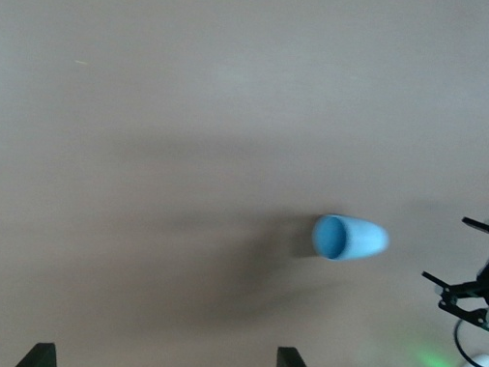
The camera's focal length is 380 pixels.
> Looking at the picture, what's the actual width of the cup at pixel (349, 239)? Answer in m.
Approximately 0.071 m
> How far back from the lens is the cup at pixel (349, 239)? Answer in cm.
Approximately 62.0 cm
